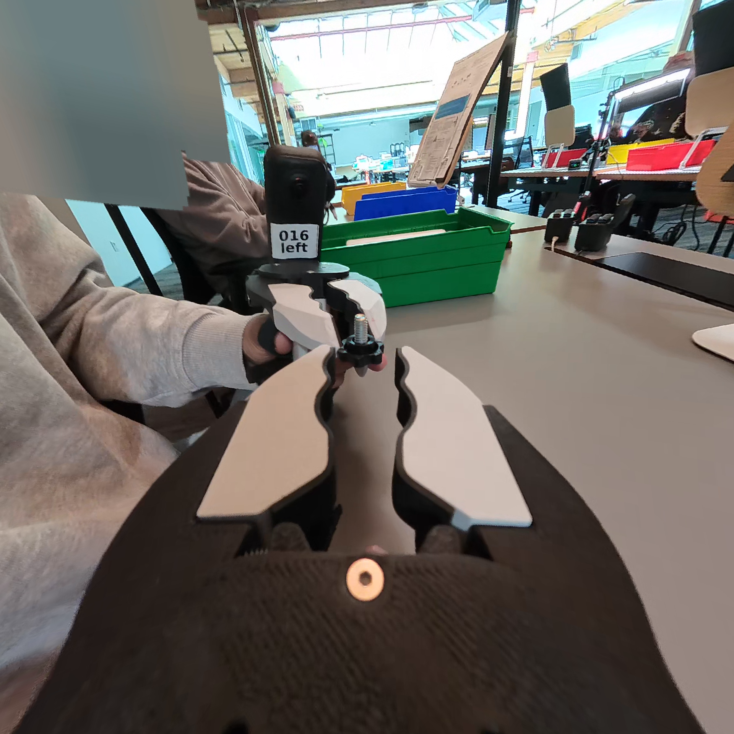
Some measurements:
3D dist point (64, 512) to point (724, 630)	14.2 inches.
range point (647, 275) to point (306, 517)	24.7 inches.
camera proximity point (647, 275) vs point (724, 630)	Point (724, 630).
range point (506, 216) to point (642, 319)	30.6 inches.
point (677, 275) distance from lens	18.2 inches.
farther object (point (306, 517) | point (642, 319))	Point (642, 319).
